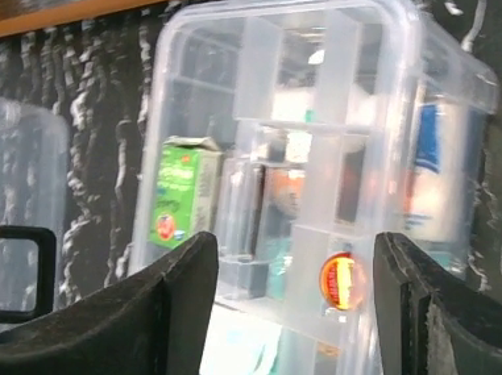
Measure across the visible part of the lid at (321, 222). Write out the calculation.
True span ~ 19.5 cm
Edge pixels: (140, 188), (465, 250)
Span in pixels = sqrt((465 - 140)**2 + (250 - 188)**2) = 331 px
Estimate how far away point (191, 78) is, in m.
0.306
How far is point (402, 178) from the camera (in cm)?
21.3
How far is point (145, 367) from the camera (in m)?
0.084
